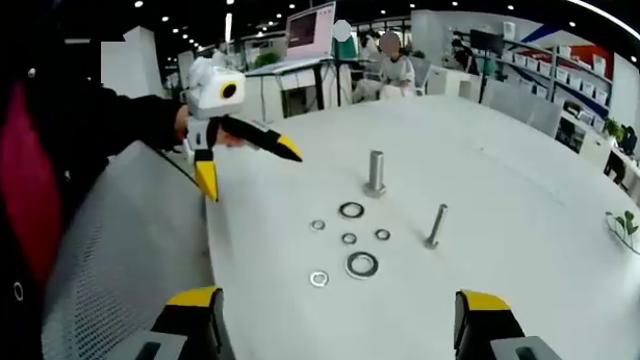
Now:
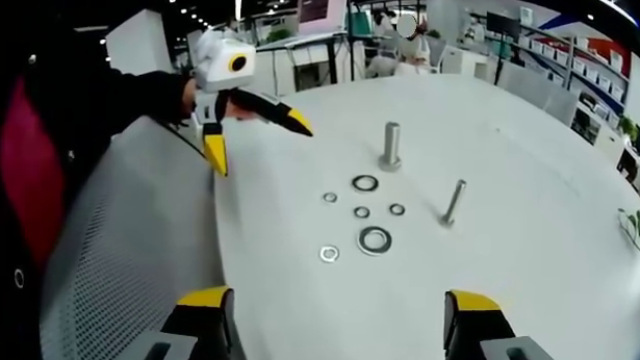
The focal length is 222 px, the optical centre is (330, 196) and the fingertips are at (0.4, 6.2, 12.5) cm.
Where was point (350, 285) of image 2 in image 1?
[339, 308]
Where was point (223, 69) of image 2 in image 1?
[214, 96]
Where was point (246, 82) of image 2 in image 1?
[236, 110]
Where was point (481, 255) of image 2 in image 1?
[465, 274]
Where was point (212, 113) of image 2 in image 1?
[204, 140]
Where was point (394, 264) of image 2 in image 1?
[381, 287]
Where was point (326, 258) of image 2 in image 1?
[316, 283]
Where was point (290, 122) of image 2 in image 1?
[280, 148]
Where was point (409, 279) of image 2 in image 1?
[396, 300]
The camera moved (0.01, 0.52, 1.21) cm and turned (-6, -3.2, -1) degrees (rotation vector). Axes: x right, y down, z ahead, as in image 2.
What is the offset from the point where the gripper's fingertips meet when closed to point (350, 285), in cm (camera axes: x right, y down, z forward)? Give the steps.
In image 1: (339, 308)
Lens distortion: small
With the camera's turn undone = (339, 308) rotated by (6, 3.2, 1) degrees = (349, 281)
Parallax in y = 281 - 285 = -4 px, too small to triangulate
Estimated depth ≈ 18.7 cm
Right of the camera ≈ 1.8 cm
Down from the camera ≈ 8.0 cm
Offset = (right, down, depth) - fingertips = (1.8, 8.0, 18.7) - (0.4, 6.2, 12.5) = (1.4, 1.8, 6.2) cm
If I closed now, would that point be between the fingertips? no
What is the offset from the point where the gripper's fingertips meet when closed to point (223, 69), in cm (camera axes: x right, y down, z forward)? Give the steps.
In image 1: (214, 96)
Lens distortion: too large to triangulate
Estimated depth ≈ 19.6 cm
Right of the camera ≈ -12.0 cm
Down from the camera ≈ -14.2 cm
Offset = (right, down, depth) - fingertips = (-12.0, -14.2, 19.6) - (0.4, 6.2, 12.5) = (-12.4, -20.4, 7.1) cm
If I closed now, would that point be between the fingertips? no
